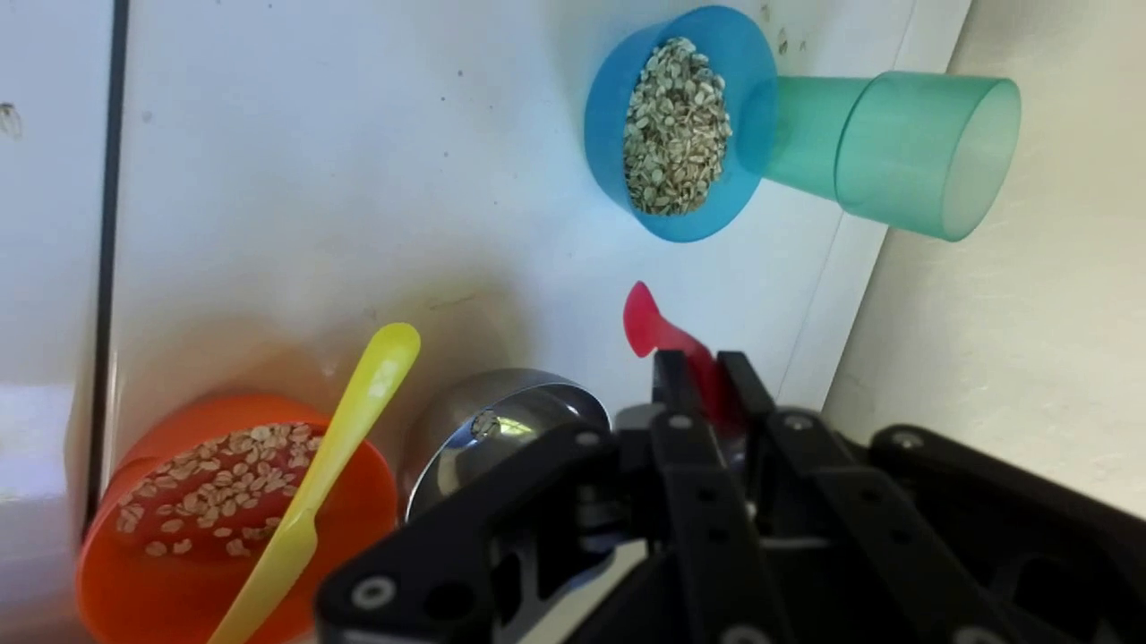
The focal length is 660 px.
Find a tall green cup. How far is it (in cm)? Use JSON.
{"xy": [897, 141], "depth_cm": 34.1}
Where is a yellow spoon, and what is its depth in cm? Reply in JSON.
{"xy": [396, 343], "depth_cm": 25.7}
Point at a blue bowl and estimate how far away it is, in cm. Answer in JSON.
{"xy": [726, 37], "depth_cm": 35.9}
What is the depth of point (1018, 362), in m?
0.593
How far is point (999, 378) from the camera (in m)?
0.605
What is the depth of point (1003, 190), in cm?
60.4
